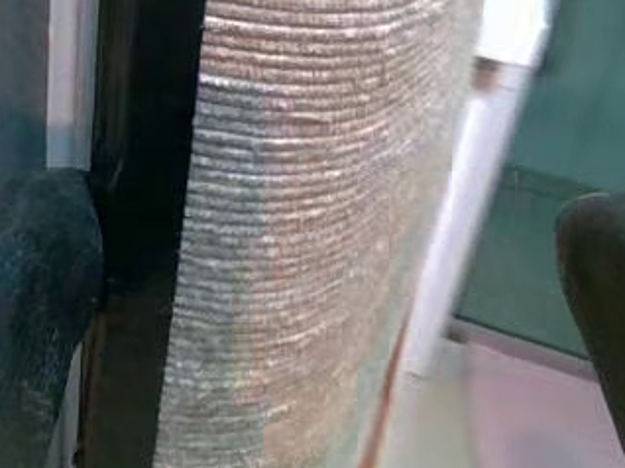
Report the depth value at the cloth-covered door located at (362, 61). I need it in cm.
Approx. 9.9 centimetres
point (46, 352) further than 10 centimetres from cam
No
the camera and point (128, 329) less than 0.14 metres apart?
Yes
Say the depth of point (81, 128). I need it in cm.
Approx. 9.5 centimetres
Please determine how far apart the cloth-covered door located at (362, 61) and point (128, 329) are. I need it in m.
Approx. 0.045 metres
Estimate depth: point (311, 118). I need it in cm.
Approx. 10.0 centimetres
